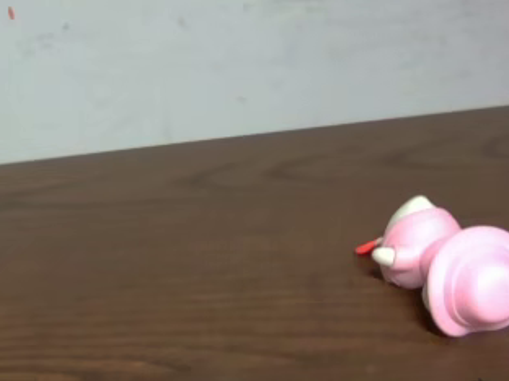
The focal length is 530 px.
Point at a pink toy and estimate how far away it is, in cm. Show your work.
Pixel: (472, 267)
Endpoints: (423, 300), (490, 226)
Span in the image = sqrt((490 - 423)^2 + (300 - 226)^2) = 100 px
Physical span: about 5.7 cm
Depth = focal length * physical span / span in the image = 530 * 5.7 / 100 = 30.2 cm
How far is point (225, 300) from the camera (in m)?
0.376
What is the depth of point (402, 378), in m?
0.300
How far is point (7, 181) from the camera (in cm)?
59.9
